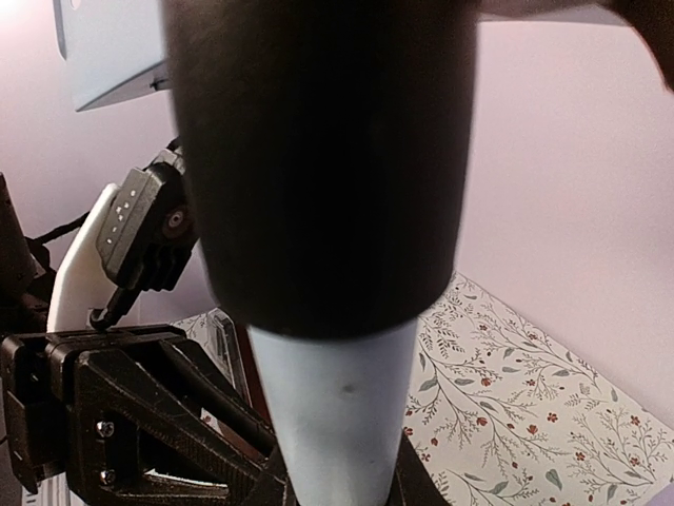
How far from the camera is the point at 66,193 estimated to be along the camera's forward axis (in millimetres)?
521

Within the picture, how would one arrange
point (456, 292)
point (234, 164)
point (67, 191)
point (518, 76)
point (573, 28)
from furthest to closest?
point (456, 292)
point (67, 191)
point (518, 76)
point (573, 28)
point (234, 164)

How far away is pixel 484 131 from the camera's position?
0.583 meters

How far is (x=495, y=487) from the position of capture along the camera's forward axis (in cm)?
33.3

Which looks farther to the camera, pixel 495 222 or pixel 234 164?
pixel 495 222

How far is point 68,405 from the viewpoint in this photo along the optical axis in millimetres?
92

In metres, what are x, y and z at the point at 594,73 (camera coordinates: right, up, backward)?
(0.351, 0.243, -0.363)

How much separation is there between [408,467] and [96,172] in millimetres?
669

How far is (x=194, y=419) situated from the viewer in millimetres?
102

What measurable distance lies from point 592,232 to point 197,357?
0.540m

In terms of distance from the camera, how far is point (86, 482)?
0.089 m

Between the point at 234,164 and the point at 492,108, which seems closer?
the point at 234,164

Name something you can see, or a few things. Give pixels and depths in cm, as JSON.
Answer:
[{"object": "dark collar", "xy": [316, 158], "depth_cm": 2.9}, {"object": "pole", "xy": [337, 412], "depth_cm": 4.4}]

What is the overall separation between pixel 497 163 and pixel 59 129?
78.0 cm

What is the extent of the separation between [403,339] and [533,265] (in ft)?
2.035

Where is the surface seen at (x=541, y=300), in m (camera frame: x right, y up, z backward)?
(0.360, -0.088, -0.562)

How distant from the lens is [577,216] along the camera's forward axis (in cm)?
46.1

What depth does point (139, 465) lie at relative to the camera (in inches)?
4.11
